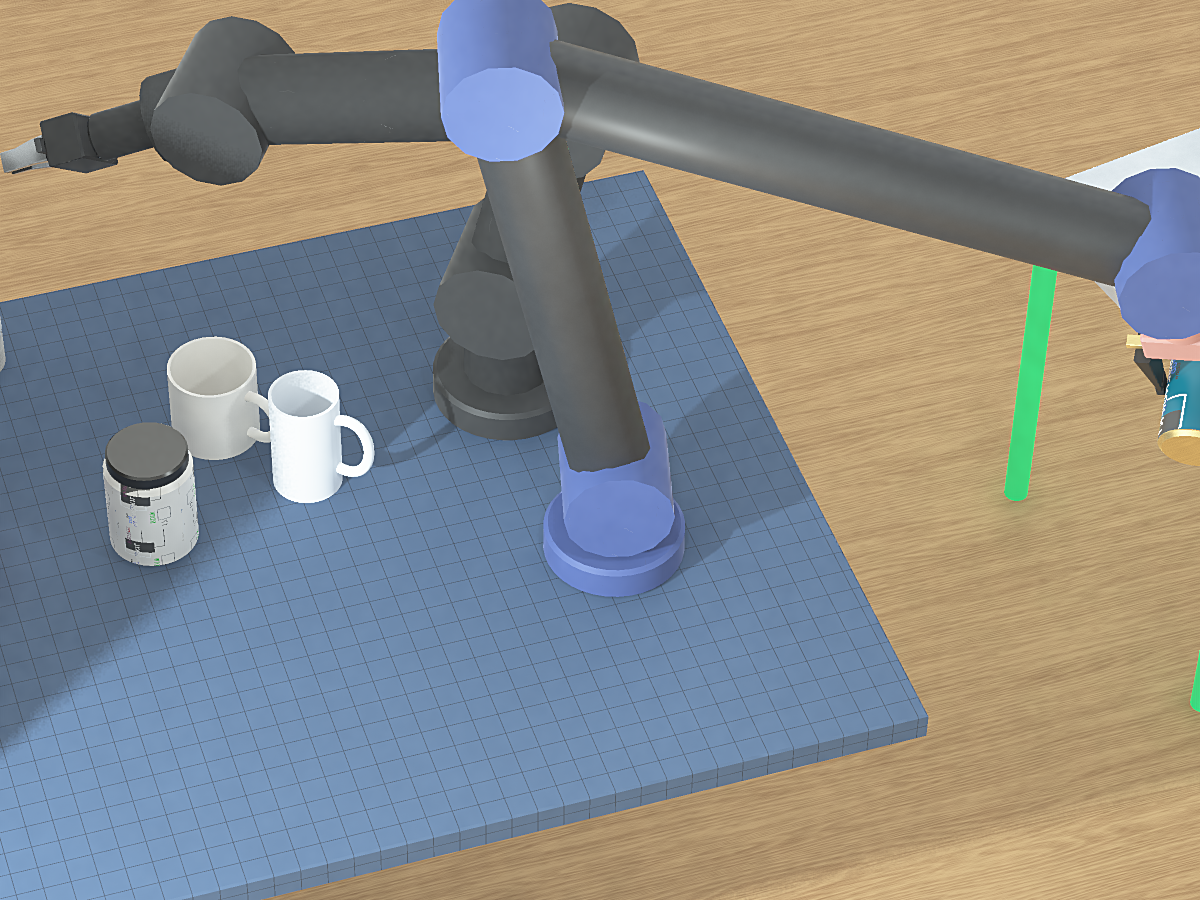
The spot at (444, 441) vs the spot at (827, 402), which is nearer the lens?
spot at (444, 441)
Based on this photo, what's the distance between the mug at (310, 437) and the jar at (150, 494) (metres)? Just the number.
0.17
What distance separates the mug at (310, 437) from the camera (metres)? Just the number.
3.54
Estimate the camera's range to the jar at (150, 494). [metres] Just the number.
3.47
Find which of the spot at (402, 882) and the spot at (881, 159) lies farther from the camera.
spot at (402, 882)
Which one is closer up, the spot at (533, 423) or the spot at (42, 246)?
spot at (533, 423)
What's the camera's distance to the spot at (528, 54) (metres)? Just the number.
3.11
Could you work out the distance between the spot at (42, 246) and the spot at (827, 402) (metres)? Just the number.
1.02
